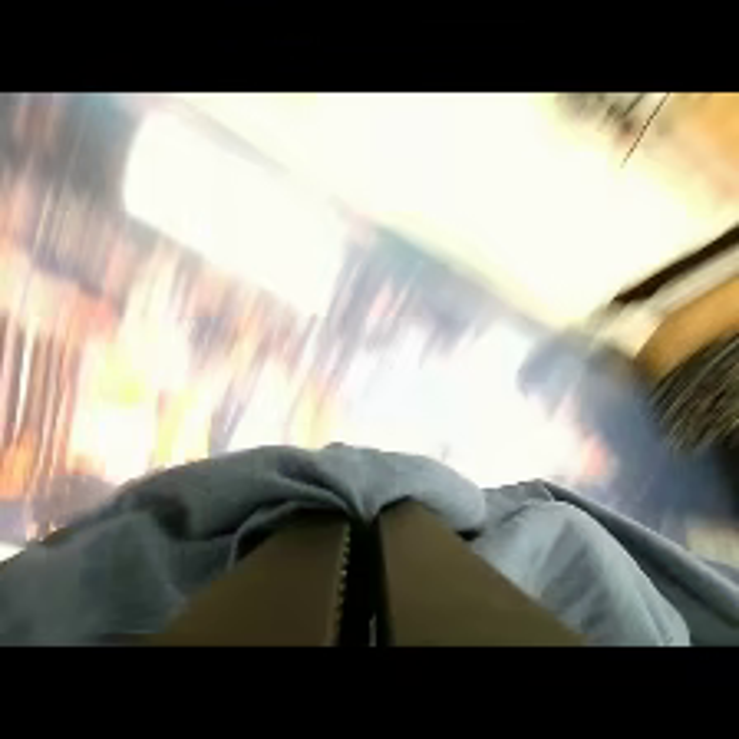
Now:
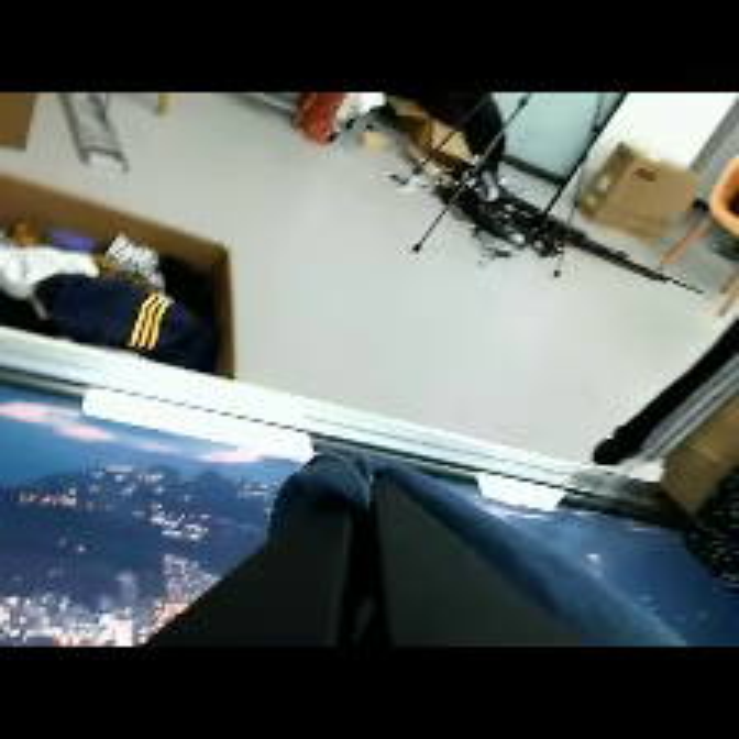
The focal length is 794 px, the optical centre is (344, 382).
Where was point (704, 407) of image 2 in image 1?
[722, 270]
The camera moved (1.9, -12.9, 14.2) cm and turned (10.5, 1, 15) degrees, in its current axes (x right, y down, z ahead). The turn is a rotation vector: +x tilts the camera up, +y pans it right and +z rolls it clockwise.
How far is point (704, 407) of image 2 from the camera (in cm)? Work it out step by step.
Match in image 1: (722, 270)
Lens distortion: small
Without the rotation = (722, 270) rotated by (-10.5, -1, -15) degrees = (676, 325)
Shift in y = 325 − 407 = -82 px
Pixels from centre = 325 − 382 = -57 px
Depth = (focal length × move down − pixels from centre × move ahead) ÷ shift = (794 × (-12.9) − (-57) × 14.2) ÷ (-82) = (-10242.6 − (-809.4)) ÷ (-82) = -9433.2 ÷ (-82) = 115.0 cm
